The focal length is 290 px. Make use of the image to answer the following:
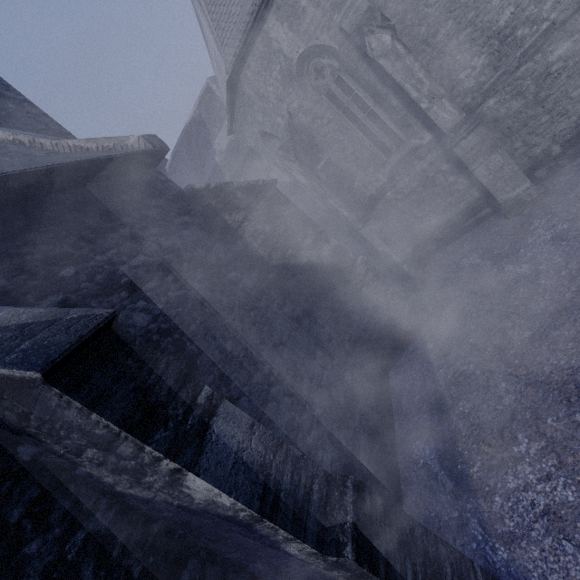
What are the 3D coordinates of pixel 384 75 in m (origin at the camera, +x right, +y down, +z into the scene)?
(2.32, -5.24, 7.09)

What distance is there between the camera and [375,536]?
2424mm

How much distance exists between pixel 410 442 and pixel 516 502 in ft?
5.88

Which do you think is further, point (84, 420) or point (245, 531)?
point (245, 531)

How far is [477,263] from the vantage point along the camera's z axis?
6875mm

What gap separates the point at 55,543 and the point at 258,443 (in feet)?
5.27

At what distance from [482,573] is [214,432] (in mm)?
3205

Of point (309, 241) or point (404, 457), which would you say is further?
point (309, 241)

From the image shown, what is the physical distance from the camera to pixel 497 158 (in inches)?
248

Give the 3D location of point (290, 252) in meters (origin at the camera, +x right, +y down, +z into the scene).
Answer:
(0.01, -0.81, 6.21)

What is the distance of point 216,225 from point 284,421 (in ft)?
12.8

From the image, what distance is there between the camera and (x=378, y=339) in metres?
6.76

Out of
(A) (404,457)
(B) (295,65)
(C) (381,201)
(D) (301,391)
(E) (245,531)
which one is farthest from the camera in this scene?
(C) (381,201)

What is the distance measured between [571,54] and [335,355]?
7734 mm

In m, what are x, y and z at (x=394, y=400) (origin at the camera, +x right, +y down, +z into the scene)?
(2.22, 2.34, 6.15)

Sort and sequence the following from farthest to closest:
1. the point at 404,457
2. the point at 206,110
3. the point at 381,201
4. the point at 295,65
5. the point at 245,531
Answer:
the point at 206,110 > the point at 381,201 > the point at 295,65 > the point at 404,457 > the point at 245,531

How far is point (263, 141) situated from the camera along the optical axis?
32.5ft

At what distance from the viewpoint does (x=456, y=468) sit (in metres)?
4.25

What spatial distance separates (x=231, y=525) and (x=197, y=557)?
71 cm

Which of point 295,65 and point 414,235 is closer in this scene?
point 295,65

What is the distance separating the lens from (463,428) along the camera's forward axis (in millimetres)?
4559

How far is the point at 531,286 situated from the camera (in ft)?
17.2

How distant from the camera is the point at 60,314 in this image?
233 centimetres
